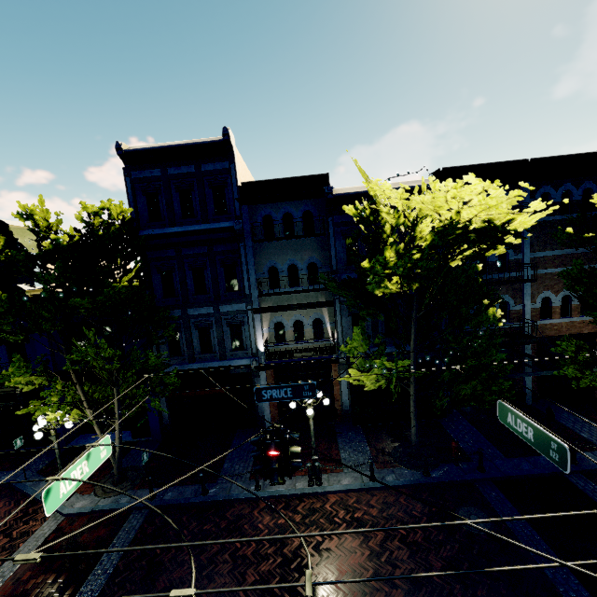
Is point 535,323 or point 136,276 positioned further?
point 535,323

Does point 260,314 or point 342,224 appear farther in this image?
point 260,314

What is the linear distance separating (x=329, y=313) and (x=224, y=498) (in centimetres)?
881

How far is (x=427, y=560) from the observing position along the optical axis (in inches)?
320

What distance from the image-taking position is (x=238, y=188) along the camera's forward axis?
14117 millimetres

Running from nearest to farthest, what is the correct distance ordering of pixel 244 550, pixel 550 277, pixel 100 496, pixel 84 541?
1. pixel 244 550
2. pixel 84 541
3. pixel 100 496
4. pixel 550 277

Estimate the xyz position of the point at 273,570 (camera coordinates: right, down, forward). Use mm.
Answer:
(-684, 7529, 8266)

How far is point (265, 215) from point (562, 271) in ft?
41.2

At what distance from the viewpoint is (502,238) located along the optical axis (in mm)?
7555

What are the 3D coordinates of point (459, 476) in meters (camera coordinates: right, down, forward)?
(5.83, 6.44, 10.81)

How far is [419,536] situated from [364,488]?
2.26 meters

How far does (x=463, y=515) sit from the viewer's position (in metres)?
9.38

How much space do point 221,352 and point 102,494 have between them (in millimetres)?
7107

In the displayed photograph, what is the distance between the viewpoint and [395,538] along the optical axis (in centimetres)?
884

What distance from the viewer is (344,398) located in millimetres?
15164

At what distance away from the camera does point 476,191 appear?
6367 millimetres

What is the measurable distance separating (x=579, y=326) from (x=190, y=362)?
64.1 feet

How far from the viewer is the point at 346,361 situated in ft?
47.6

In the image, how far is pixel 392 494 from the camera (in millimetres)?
10469

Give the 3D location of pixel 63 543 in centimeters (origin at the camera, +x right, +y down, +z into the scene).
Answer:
(-770, 804, 980)

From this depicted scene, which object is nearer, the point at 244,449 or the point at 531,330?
the point at 244,449

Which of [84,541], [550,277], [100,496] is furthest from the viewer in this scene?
[550,277]

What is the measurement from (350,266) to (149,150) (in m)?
10.7
